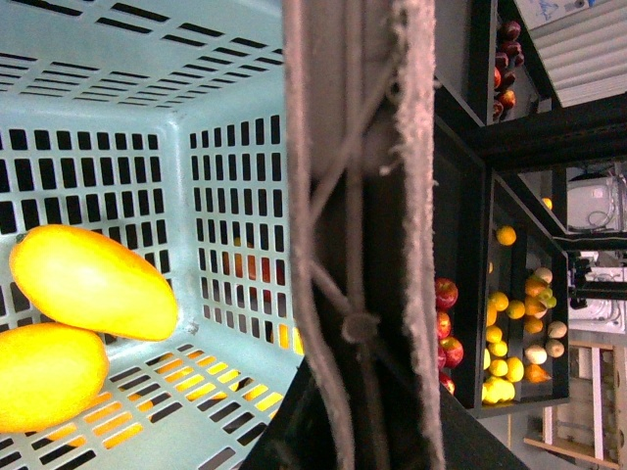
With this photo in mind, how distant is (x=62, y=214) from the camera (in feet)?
0.88

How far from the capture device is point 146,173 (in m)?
0.31

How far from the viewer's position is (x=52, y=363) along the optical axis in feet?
0.74

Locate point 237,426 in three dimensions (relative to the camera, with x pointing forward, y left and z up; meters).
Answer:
(0.253, 0.049, -0.122)

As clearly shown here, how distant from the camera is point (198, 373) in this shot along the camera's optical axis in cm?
30.5

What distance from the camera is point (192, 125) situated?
315 millimetres

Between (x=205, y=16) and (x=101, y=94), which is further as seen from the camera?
(x=101, y=94)

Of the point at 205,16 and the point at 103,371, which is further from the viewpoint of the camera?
the point at 103,371

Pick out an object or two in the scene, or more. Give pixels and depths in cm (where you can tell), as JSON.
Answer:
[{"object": "brown handle", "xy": [358, 196]}, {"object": "basket", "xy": [181, 225], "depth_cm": 33.8}]

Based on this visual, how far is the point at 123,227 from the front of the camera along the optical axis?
0.30 metres

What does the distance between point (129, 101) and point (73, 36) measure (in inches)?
4.65

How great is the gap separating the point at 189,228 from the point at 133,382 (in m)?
0.13

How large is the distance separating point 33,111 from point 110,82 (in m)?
0.06

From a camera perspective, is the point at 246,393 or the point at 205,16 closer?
the point at 205,16

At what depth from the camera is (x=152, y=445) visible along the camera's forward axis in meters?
0.24

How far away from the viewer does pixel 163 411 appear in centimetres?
26.5

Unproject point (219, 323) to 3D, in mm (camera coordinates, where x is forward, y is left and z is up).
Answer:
(342, 81, -74)
